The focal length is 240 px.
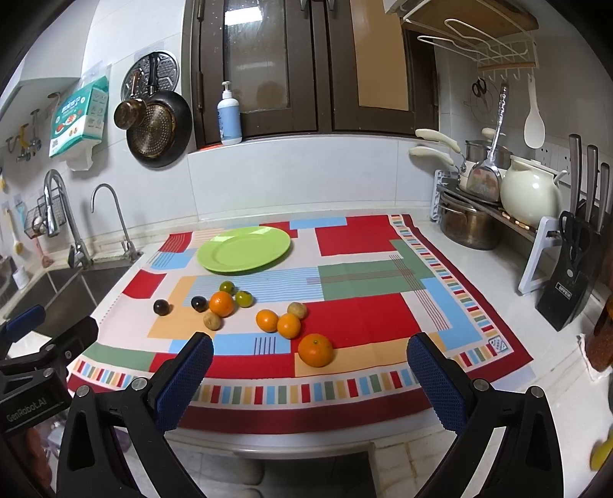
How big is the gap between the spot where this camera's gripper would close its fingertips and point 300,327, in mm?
188

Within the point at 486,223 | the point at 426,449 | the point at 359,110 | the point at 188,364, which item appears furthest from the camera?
the point at 359,110

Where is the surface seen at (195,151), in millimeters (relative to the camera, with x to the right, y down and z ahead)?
(-319, -311, 548)

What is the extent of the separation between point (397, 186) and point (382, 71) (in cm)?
37.6

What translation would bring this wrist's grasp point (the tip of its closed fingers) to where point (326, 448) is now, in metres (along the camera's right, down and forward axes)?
(0.015, 0.143, 0.048)

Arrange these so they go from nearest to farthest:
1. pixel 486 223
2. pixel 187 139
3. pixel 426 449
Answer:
1. pixel 426 449
2. pixel 486 223
3. pixel 187 139

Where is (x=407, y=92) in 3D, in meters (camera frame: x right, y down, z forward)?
(0.301, -0.531, 0.546)

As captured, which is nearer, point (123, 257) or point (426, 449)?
point (426, 449)

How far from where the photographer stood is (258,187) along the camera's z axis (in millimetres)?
610

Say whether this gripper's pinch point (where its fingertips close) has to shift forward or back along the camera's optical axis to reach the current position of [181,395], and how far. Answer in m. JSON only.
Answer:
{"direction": "back", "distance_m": 0.060}

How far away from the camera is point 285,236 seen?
0.56m

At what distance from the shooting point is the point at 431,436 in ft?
0.56

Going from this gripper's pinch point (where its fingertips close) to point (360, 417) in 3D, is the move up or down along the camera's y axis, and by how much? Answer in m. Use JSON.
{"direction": "down", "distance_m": 0.124}

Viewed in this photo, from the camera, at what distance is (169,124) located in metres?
0.45

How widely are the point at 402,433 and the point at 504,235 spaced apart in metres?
0.64

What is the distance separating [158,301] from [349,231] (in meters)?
0.47

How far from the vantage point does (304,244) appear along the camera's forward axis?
55.5cm

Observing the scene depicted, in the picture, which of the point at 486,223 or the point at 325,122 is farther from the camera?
the point at 325,122

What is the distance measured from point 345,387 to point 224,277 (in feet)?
1.04

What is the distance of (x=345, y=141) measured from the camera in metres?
0.56

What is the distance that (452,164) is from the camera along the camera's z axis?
50.7 centimetres

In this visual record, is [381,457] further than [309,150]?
No

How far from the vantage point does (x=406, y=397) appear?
21.7cm

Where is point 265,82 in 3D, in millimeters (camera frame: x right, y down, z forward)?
(-129, -521, 523)

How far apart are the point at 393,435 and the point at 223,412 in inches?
7.19

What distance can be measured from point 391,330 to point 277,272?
0.805 feet

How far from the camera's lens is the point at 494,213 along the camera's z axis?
386 millimetres
